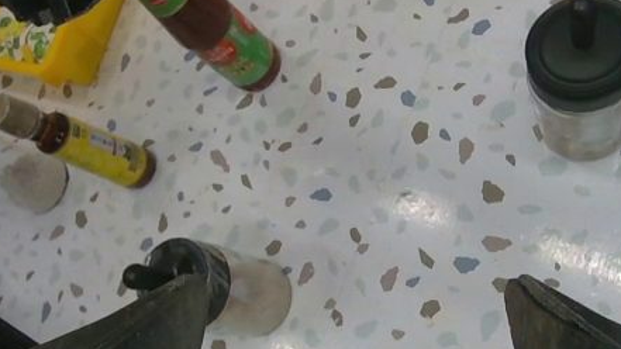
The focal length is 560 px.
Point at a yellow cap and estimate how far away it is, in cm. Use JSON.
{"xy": [14, 116], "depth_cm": 41.7}
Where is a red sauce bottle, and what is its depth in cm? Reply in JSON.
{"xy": [196, 13], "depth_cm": 41.6}
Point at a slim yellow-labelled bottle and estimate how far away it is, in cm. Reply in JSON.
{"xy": [64, 137], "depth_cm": 45.3}
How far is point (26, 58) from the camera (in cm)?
63.6
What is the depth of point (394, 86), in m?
0.466
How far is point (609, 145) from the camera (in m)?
0.369
